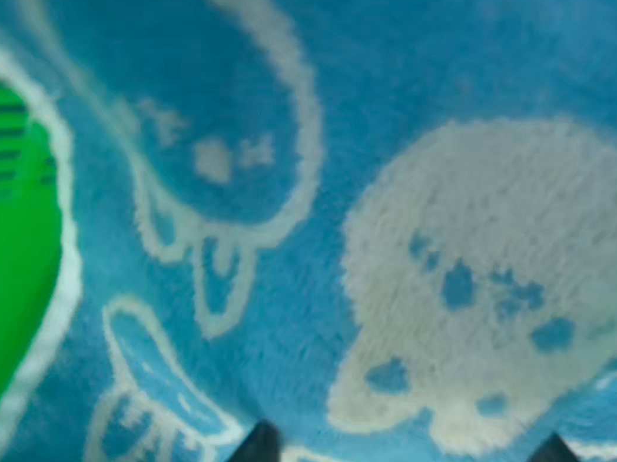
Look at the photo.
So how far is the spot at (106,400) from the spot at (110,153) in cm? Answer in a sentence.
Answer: The distance from the spot at (106,400) to the spot at (110,153) is 7.6 cm.
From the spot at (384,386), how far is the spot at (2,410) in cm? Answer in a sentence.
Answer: Measured in 3D, the distance from the spot at (384,386) to the spot at (2,410) is 11.1 cm.
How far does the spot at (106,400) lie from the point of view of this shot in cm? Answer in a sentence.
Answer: The spot at (106,400) sits 13.1 cm from the camera.
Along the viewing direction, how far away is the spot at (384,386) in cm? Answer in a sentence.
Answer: The distance between the lens and the spot at (384,386) is 6.9 cm.
